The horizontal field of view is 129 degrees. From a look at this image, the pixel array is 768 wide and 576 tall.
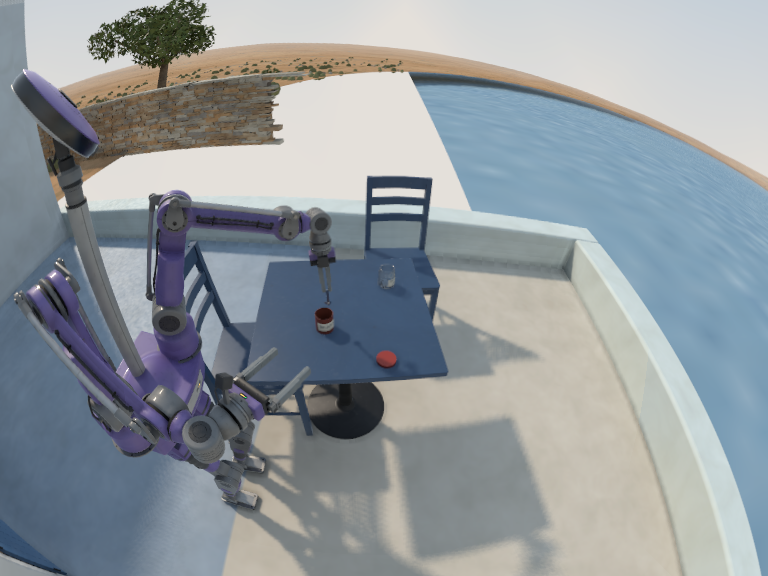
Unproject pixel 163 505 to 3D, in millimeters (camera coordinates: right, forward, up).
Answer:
(-1100, 1200, -1085)

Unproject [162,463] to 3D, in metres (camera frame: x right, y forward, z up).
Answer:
(-1.181, 1.376, -0.936)

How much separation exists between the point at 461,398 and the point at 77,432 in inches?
95.44

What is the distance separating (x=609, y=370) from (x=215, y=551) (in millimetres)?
2699

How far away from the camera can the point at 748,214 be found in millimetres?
18073

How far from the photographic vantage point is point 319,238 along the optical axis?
98.1 centimetres

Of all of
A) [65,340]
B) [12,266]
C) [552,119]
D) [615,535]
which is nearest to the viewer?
[65,340]

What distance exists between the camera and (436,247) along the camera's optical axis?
118.87 inches

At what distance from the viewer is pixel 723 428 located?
3440 millimetres

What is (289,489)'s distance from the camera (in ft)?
4.609

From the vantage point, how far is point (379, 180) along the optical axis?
199.0 centimetres

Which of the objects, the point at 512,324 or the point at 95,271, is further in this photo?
the point at 512,324

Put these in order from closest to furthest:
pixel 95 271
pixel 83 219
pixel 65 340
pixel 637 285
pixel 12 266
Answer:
1. pixel 65 340
2. pixel 83 219
3. pixel 95 271
4. pixel 12 266
5. pixel 637 285

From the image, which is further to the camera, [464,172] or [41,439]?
[464,172]

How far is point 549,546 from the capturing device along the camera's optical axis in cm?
118.4

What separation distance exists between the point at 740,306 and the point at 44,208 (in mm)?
15595

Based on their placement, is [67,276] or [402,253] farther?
[402,253]

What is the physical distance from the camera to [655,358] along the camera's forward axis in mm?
1704

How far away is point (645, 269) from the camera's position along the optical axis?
7.218 meters

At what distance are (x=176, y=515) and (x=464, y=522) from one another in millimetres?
1402

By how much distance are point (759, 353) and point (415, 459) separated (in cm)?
1014.8

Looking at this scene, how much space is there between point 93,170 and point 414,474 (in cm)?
864.7

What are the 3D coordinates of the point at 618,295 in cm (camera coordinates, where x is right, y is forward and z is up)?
(182.2, 221.1, -5.8)
